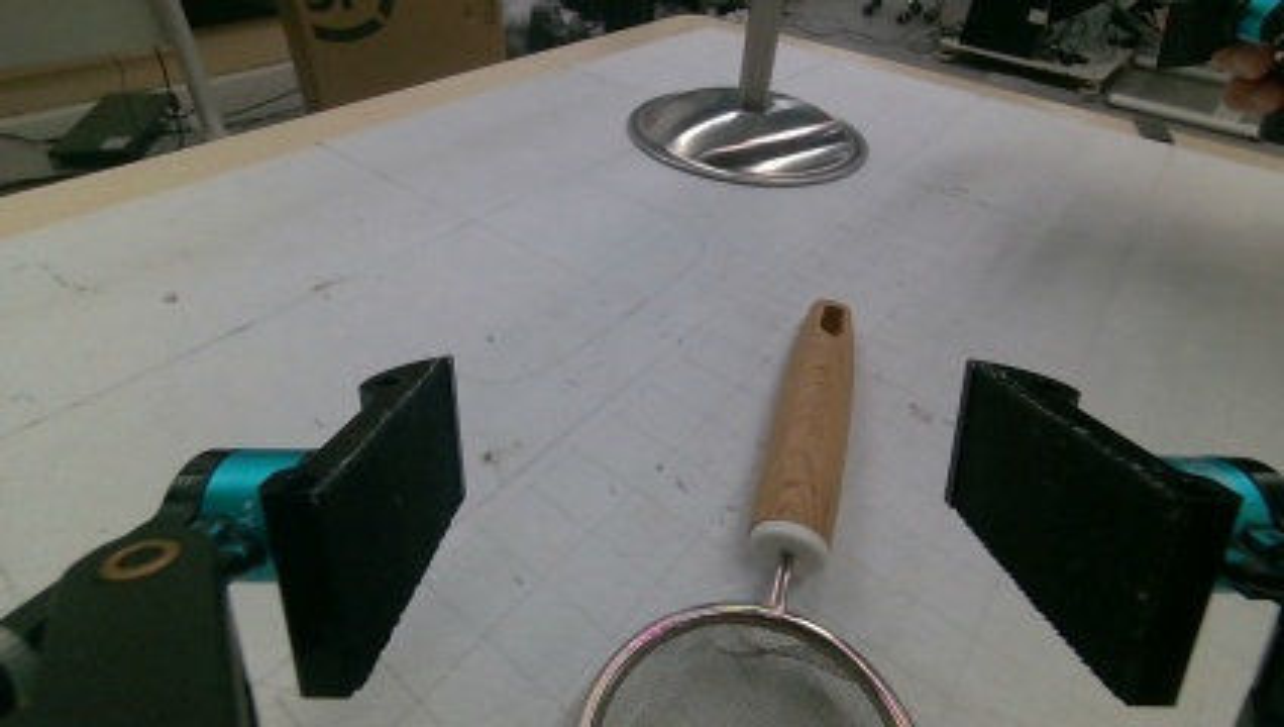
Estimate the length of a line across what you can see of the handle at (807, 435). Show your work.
True size ≈ 2.1 cm
Opposite edges: (774, 429), (845, 443)
Size in pixels = √((845 - 774)² + (443 - 429)²) = 72 px
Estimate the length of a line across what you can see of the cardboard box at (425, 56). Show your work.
True size ≈ 53.0 cm
Opposite edges: (292, 56), (504, 56)
Size in pixels = 504 - 292 = 212 px
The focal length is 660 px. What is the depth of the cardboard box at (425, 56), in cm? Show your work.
Distance = focal length × true size / size in pixels = 660 × 53.0 / 212 = 165.0 cm
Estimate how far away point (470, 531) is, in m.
0.183
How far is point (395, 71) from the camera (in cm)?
168.6
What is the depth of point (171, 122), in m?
1.796
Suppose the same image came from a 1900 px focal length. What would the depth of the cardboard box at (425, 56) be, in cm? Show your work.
Distance = focal length × true size / size in pixels = 1900 × 53.0 / 212 = 475.0 cm
